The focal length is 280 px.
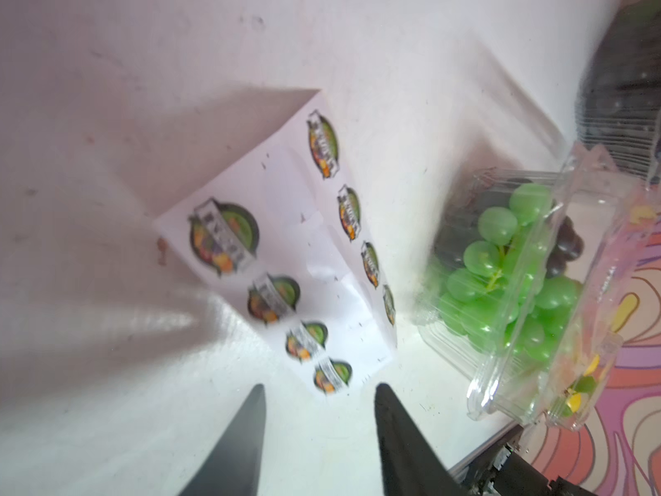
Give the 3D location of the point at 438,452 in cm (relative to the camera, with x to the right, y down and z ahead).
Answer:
(11.4, 20.4, 30.4)

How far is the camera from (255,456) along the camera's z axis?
0.080 m

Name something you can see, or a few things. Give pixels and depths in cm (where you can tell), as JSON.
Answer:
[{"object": "green grape box", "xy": [523, 278], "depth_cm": 13.9}, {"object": "white sticker sheet", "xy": [291, 257]}]

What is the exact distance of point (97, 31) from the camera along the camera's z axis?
0.200ft

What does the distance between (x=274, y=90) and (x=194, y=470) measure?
0.476 ft

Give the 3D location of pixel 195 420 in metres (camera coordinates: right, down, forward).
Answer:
(-0.054, 0.065, 0.111)

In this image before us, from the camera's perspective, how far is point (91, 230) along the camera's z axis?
0.072 meters

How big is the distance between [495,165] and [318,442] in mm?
199

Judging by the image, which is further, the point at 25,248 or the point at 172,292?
the point at 172,292

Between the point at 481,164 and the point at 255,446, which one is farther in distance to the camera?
the point at 481,164

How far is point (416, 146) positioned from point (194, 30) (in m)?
0.102

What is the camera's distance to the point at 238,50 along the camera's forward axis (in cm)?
7.8

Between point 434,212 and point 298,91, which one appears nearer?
point 298,91

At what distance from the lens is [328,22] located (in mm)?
91

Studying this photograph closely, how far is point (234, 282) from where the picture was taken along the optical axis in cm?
10.0

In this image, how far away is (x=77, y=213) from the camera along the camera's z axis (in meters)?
0.069

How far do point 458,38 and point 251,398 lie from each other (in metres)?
0.165

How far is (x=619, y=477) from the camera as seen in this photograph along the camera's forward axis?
1.899 feet
